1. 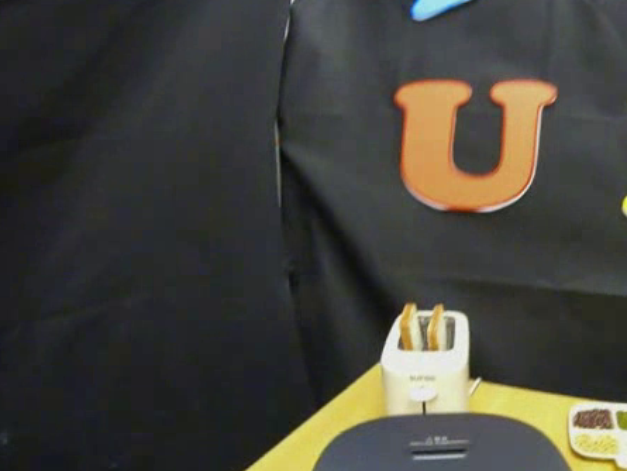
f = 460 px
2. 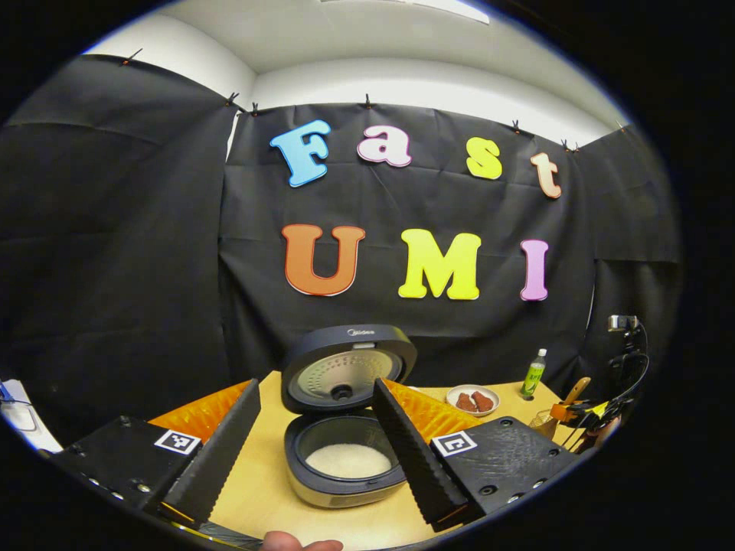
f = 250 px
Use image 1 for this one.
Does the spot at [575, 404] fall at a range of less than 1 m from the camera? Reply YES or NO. YES
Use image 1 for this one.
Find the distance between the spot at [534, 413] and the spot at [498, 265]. 0.346 m
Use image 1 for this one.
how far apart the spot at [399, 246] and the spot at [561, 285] 0.352 m
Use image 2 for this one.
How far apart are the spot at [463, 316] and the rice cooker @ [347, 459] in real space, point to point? 0.757 m
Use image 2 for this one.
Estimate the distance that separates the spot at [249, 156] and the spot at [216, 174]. 0.189 m
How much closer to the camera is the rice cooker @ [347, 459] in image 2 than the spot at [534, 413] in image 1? 0.260 m
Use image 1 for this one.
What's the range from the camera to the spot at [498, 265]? 0.836 m
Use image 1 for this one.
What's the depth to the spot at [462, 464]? 0.293 m
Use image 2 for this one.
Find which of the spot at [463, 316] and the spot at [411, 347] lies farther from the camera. the spot at [463, 316]
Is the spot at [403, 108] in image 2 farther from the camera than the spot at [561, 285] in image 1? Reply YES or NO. YES
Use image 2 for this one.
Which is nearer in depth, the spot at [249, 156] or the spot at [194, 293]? the spot at [194, 293]
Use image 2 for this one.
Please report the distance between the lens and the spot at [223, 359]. 0.874 m
